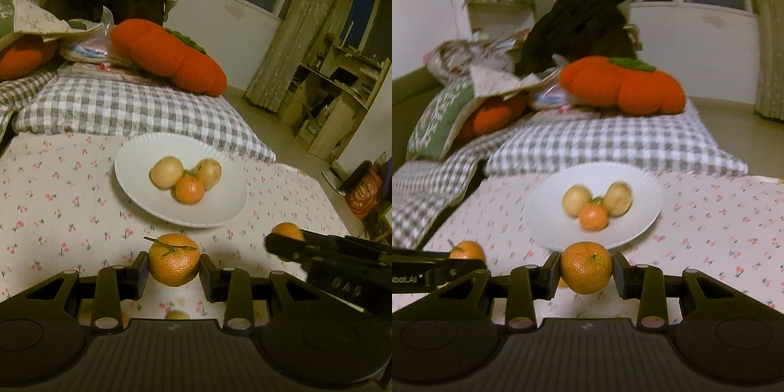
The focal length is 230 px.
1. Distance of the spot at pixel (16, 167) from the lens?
27.8 cm.
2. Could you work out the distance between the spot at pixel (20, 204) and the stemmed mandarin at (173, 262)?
25.5 cm.
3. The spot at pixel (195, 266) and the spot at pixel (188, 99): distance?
46.0 cm.
